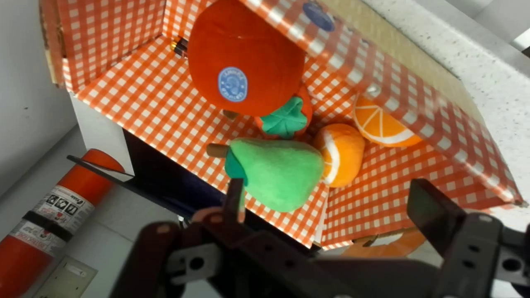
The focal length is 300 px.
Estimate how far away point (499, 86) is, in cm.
20.8
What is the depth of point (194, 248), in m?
0.11
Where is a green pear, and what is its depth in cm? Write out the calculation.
Position in the image: (278, 174)
Endpoints: (225, 164), (319, 182)
Size in pixels = √((319 − 225)² + (182 − 164)²) = 96 px
Real size ≈ 8.5 cm
Distance from the camera = focal length × real size / size in pixels = 300 × 8.5 / 96 = 26.6 cm
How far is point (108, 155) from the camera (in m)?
0.62
